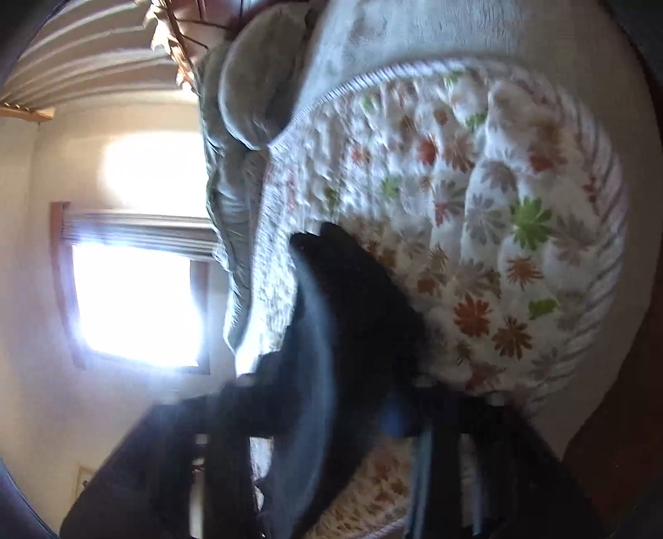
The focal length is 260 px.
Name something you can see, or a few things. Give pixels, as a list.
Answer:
- pants [352, 315]

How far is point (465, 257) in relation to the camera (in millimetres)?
81

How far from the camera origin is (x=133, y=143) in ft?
5.144

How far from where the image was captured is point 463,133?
0.076m

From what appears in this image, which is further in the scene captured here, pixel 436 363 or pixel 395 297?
pixel 395 297

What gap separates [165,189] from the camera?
1794 mm

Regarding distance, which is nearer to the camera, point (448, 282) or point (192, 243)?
point (448, 282)

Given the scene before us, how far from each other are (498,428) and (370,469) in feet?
0.372

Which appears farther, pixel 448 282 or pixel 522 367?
pixel 448 282

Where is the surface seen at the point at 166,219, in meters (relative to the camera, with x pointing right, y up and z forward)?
(-1.402, 0.433, 1.778)

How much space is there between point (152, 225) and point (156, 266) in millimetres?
521

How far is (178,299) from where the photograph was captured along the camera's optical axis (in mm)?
2237

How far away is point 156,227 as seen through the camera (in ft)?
5.764

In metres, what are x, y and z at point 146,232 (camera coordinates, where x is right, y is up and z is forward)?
(-1.603, 0.335, 1.738)

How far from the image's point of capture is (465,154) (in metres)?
0.076

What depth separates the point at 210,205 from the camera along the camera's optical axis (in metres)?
0.799

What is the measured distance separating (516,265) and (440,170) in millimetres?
48

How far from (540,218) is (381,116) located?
111 millimetres
